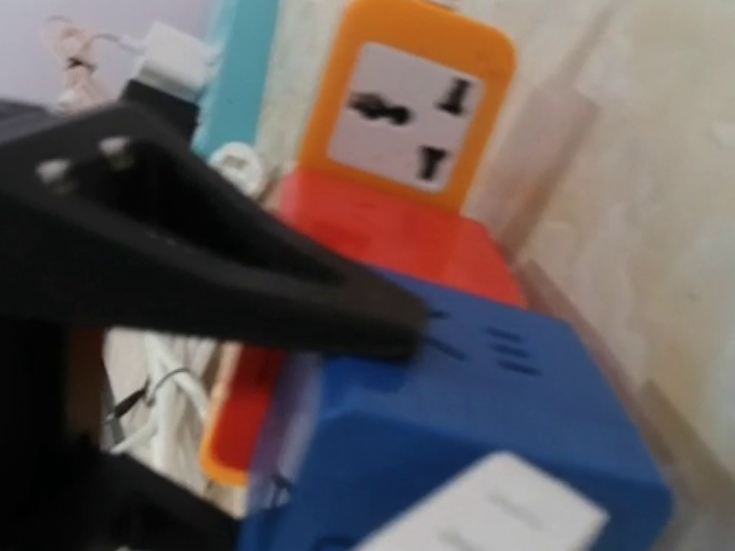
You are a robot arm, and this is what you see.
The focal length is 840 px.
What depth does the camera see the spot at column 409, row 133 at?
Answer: about 8.9 inches
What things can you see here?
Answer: I can see a black gripper, a blue block with slots, a red and orange piece with a socket, some white cables and a white plug-like block.
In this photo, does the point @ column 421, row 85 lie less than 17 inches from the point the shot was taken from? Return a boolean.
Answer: true
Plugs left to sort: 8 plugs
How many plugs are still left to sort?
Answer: There are 8 plugs left to sort.
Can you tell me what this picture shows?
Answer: A black gripper finger is touching a blue block with slots on it, next to red and orange parts with a socket, with white cables off to the side.
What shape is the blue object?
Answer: Boxy, like a cube
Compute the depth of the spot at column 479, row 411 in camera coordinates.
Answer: about 5.0 inches
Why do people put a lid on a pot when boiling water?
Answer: A lid keeps the heat in, so the water boils faster.
